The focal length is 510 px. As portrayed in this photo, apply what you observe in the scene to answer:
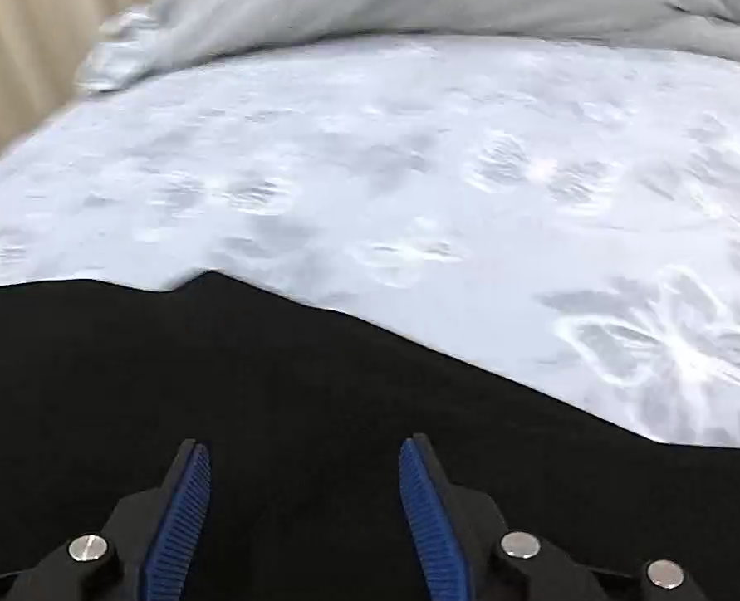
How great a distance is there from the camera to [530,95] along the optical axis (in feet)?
1.748

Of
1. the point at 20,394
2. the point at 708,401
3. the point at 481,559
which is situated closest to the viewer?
the point at 481,559

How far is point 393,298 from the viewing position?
12.24 inches

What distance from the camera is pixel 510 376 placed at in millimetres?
257

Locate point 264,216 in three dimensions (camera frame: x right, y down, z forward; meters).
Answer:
(-0.083, -0.068, 0.399)

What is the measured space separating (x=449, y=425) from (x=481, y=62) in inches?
22.33

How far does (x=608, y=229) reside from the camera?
337 mm

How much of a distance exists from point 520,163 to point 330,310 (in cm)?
22.8

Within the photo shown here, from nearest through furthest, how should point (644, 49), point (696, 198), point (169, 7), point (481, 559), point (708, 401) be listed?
1. point (481, 559)
2. point (708, 401)
3. point (696, 198)
4. point (644, 49)
5. point (169, 7)

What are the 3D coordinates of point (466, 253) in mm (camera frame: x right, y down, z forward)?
(64, -31, 335)

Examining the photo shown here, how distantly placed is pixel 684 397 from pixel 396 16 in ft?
2.432

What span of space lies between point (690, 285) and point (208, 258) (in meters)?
0.340

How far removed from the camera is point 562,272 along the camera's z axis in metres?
0.310

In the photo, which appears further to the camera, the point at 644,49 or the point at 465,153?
the point at 644,49

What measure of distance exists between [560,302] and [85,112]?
0.830 m

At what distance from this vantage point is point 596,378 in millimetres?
248

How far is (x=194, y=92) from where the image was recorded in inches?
27.15

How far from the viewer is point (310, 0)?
73.3 cm

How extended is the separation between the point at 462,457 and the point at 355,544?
6.0cm

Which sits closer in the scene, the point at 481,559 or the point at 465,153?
the point at 481,559

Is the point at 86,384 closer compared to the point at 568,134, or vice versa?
the point at 86,384

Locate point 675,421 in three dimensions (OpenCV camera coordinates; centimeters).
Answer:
(15.7, 5.8, 22.1)

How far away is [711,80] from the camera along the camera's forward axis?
1.864 ft
